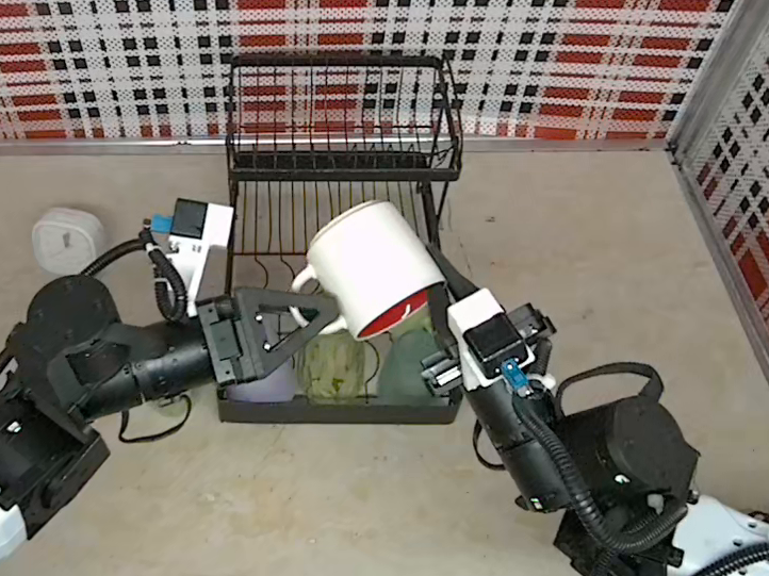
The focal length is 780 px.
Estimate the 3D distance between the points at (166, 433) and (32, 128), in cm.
79.7
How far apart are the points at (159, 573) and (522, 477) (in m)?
0.461
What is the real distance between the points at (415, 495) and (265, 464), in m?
0.174
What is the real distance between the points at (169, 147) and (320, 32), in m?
0.328
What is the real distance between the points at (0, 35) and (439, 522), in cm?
87.7
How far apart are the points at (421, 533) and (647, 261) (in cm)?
52.0
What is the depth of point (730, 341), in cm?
102.1
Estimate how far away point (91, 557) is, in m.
0.849
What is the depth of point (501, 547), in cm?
85.8
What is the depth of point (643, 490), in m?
0.480
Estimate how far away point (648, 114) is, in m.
1.232
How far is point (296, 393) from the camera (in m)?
0.930
